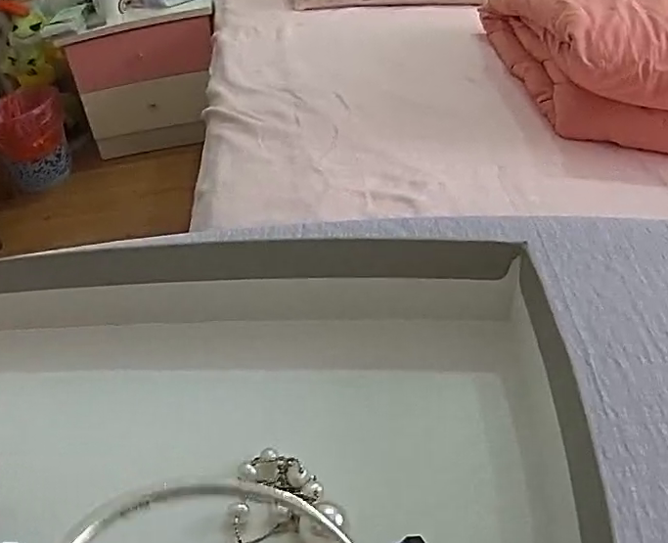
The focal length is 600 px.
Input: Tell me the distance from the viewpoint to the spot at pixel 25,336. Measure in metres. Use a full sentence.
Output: The camera is separated from the spot at pixel 25,336 by 0.205 m.
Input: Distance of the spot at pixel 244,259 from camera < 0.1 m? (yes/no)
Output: no
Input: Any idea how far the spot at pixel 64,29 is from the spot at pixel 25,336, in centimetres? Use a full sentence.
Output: The distance from the spot at pixel 64,29 to the spot at pixel 25,336 is 173.3 cm.
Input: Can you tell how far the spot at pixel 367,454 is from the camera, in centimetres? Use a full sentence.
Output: Measured from the camera, the spot at pixel 367,454 is 16.7 cm away.
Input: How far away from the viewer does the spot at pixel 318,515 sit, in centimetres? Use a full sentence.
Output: The spot at pixel 318,515 lies at roughly 14.6 cm from the camera.
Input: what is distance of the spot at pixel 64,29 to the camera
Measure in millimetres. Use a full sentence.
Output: The camera is separated from the spot at pixel 64,29 by 1603 mm.
